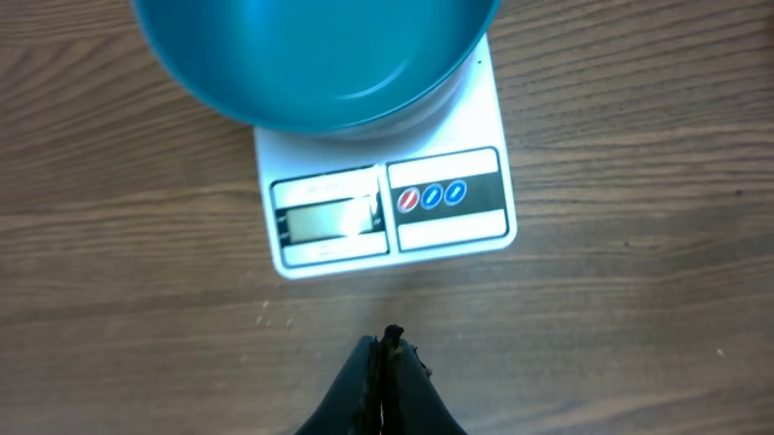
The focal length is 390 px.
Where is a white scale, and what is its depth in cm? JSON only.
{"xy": [393, 199], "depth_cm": 24.0}
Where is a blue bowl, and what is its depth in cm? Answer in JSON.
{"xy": [307, 67], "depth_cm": 23.0}
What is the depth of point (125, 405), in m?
0.262
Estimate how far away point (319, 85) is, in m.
0.230
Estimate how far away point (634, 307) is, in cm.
24.3
